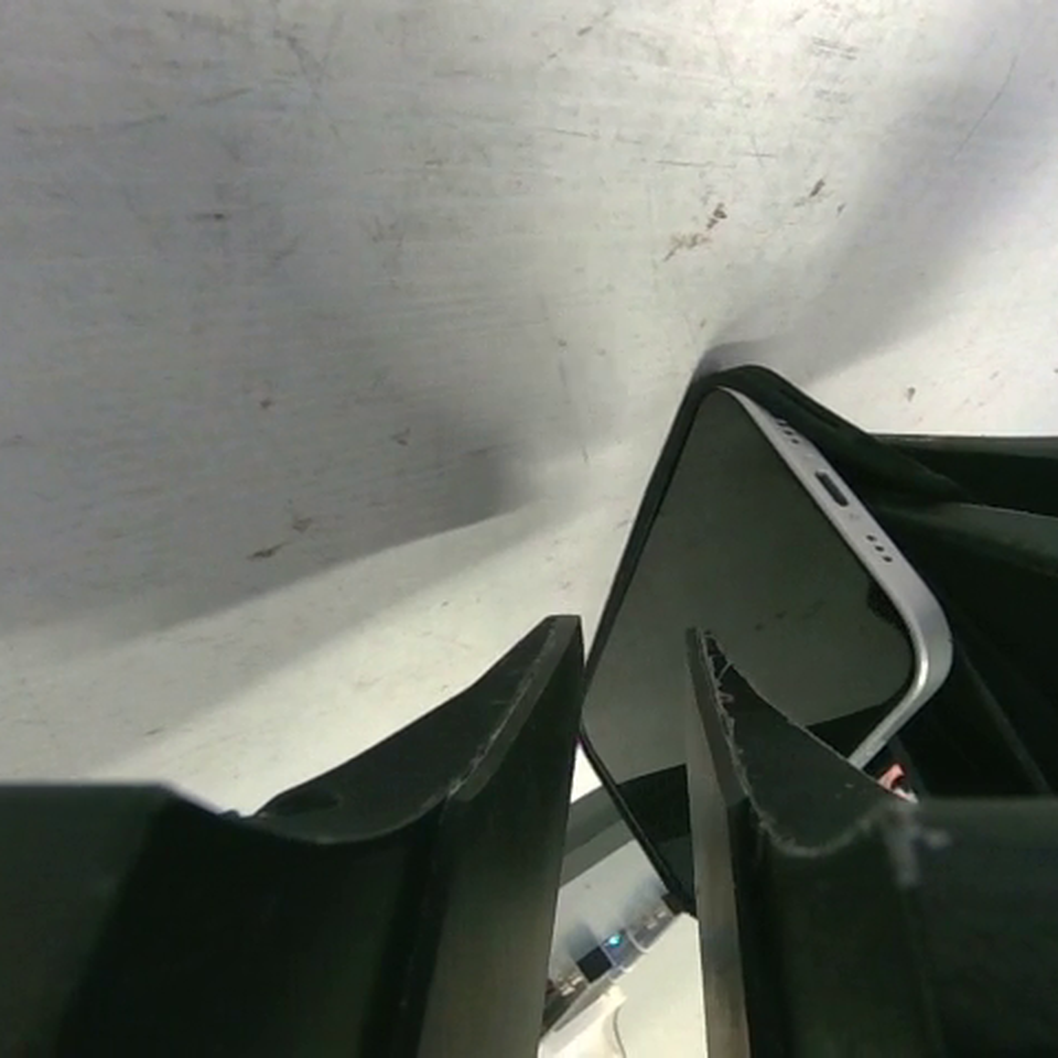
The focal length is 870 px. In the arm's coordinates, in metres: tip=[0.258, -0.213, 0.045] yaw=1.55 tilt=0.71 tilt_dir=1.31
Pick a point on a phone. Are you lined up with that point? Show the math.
Phone: pixel (763, 552)
Spot straight below the gripper: (518, 509)
Offset right in the picture ≈ 0.035 m
Offset up in the picture ≈ -0.013 m
Picture right, in the arm's axes = (cos(yaw), sin(yaw)) = (cos(1.55), sin(1.55)) = (0.021, 1.000)
Picture up, in the arm's axes = (-sin(yaw), cos(yaw)) = (-1.000, 0.021)
Move = offset right × picture right + offset up × picture up = 0.035 × (0.021, 1.000) + (-0.013) × (-1.000, 0.021) = (0.014, 0.035) m
Target = tip + move = (0.258, -0.213) + (0.014, 0.035) = (0.272, -0.178) m
Length of the move = √(0.014² + 0.035²) = 0.038 m
Lined up (within 0.02 m)? 0.038 ≥ 0.02, so no
